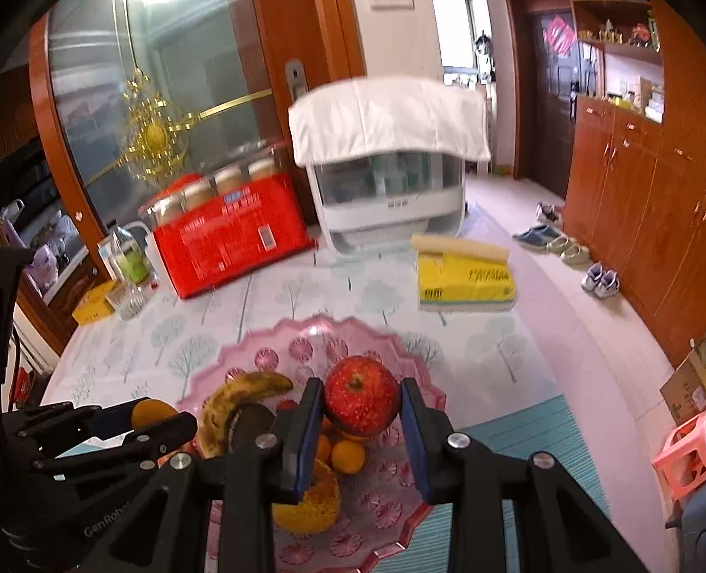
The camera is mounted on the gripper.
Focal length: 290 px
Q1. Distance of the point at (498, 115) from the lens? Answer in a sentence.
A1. I'd estimate 96.2 inches.

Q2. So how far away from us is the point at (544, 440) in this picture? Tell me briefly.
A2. 8.7 inches or so.

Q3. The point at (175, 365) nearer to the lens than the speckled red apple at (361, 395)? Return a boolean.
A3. False

